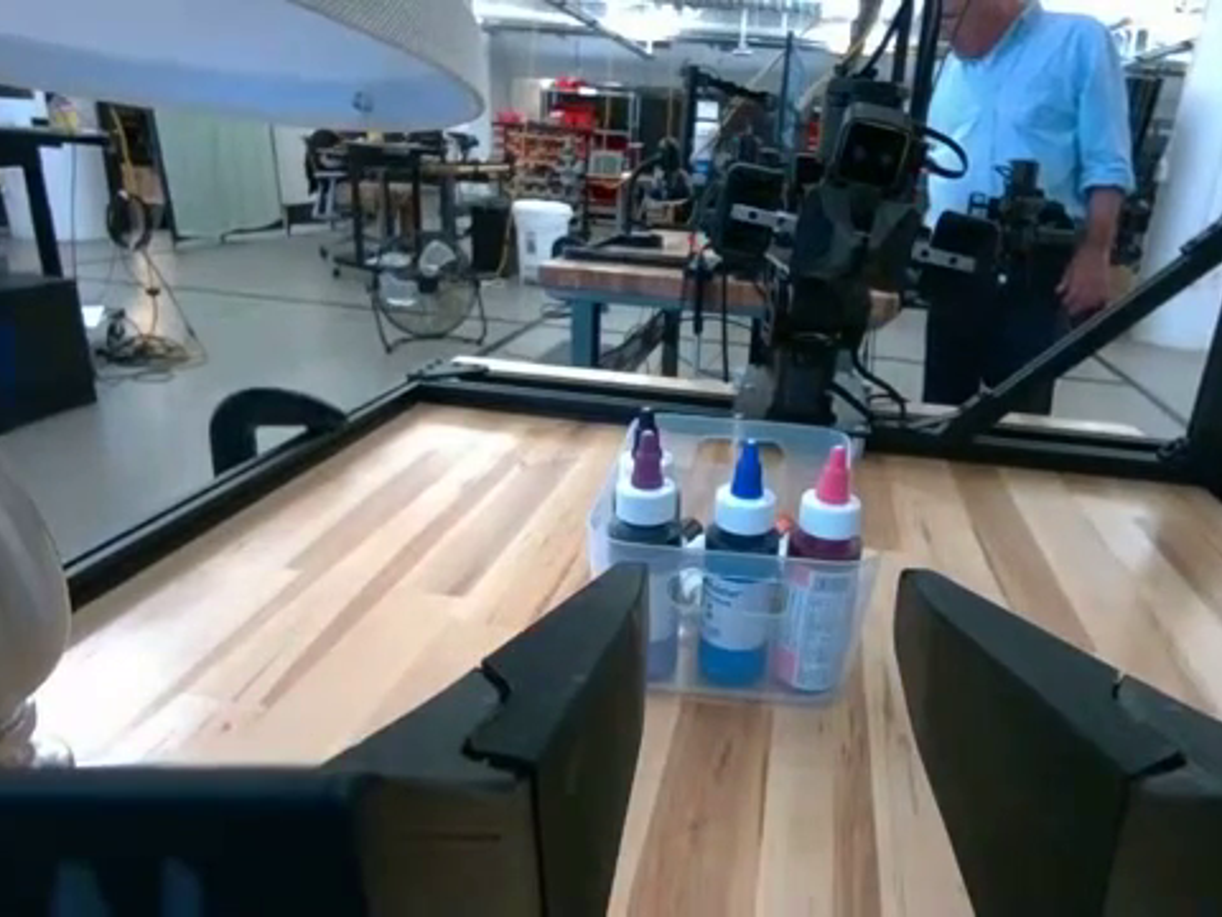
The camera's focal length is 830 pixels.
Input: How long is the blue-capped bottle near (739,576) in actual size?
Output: 11.4 centimeters
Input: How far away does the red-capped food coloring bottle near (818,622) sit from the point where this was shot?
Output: 36.5 centimeters
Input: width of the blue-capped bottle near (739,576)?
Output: 2.9 centimeters
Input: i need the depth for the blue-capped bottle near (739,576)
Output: 35.7 centimeters
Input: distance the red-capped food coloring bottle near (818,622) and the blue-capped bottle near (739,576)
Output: 4.2 centimeters
